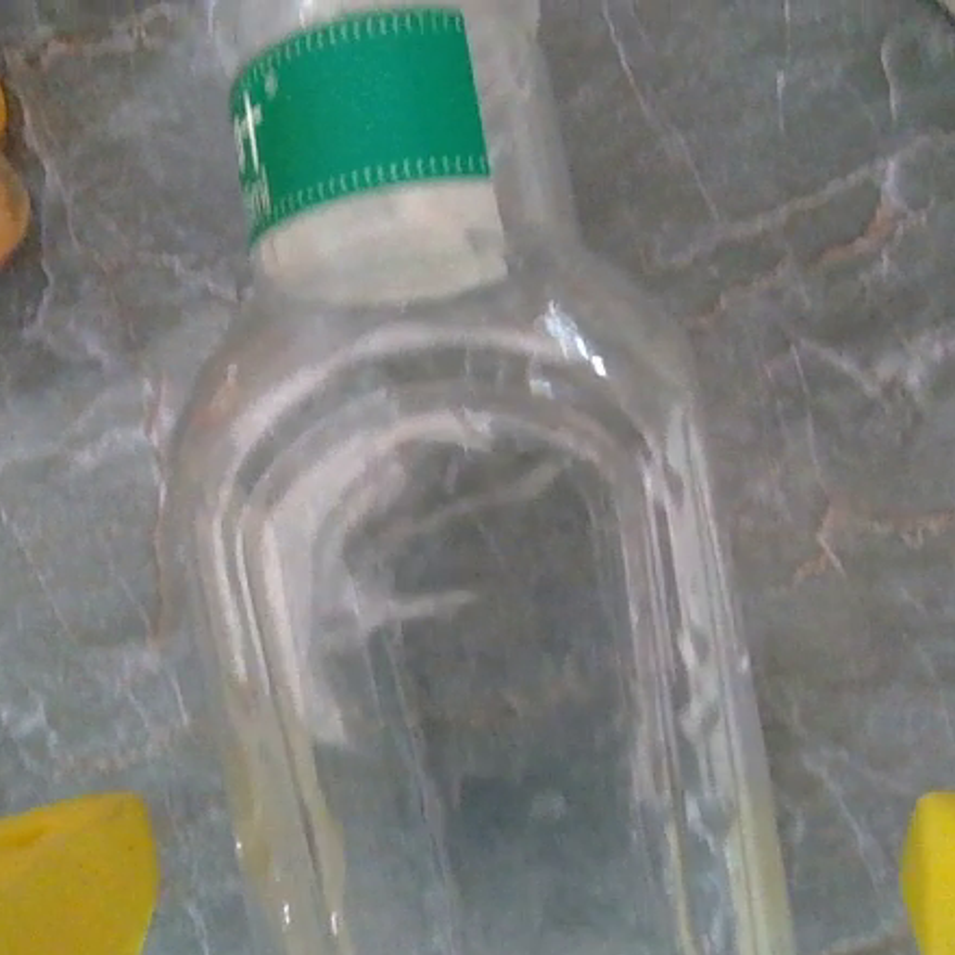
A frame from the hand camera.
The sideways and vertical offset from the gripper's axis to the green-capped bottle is 1.1 cm left and 0.5 cm up.
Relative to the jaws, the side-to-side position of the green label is 1.7 cm left.
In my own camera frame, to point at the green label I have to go up.
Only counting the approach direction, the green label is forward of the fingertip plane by 2.7 cm.
